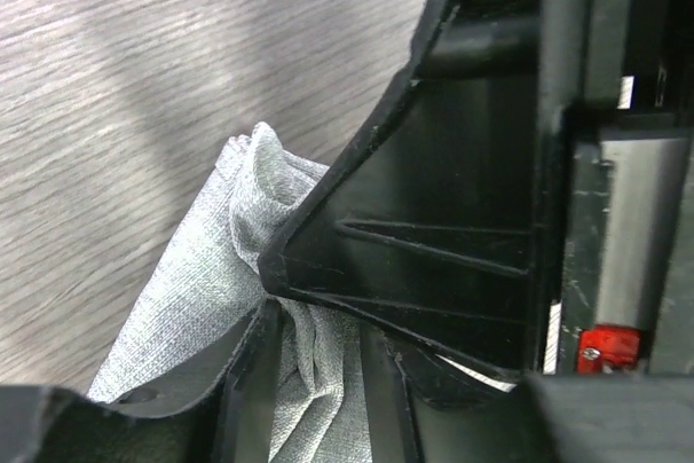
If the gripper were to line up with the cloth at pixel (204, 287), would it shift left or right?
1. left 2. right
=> 1
